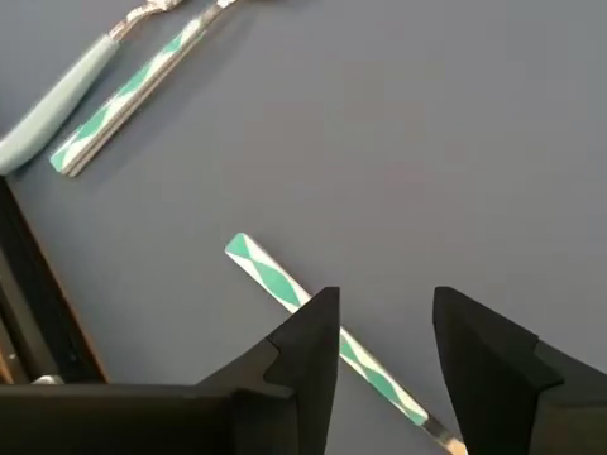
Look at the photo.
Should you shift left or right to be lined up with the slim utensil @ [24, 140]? Left.
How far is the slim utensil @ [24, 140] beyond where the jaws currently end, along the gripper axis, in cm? 10.1 cm.
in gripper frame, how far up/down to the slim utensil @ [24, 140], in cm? Up 3.0 cm.
